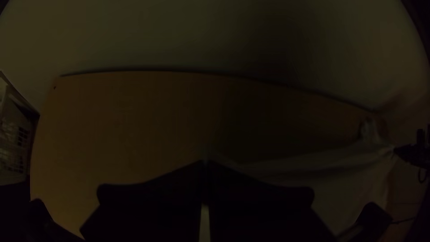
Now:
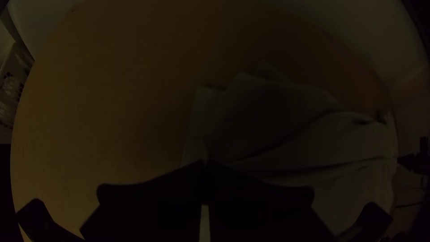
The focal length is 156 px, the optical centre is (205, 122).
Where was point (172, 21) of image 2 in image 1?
[162, 153]
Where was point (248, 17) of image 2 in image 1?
[247, 129]
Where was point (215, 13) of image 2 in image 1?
[209, 132]
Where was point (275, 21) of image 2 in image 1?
[277, 122]
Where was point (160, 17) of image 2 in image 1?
[148, 143]
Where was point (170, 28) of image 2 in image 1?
[162, 165]
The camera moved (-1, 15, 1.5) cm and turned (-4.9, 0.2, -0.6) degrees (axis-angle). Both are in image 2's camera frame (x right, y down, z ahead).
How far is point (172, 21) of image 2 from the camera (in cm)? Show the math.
Same point in image 1: (162, 153)
Lens distortion: too large to triangulate
Estimated depth ≈ 16.5 cm
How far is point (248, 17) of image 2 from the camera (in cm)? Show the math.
Same point in image 1: (247, 129)
Lens distortion: too large to triangulate
Estimated depth ≈ 18.8 cm
